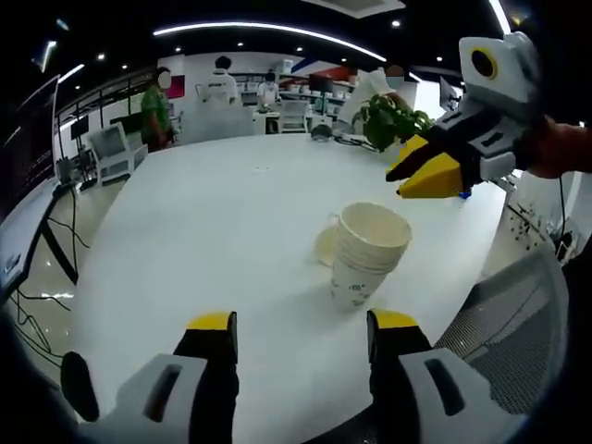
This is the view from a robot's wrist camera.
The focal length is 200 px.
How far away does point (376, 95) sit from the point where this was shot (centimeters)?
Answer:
About 74.9 cm from the camera.
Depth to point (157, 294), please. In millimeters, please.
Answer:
The camera is 203 mm from point (157, 294).
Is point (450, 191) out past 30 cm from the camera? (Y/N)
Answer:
N
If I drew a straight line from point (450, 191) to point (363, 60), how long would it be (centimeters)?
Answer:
approx 621.8 cm
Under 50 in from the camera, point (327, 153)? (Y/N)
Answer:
Y
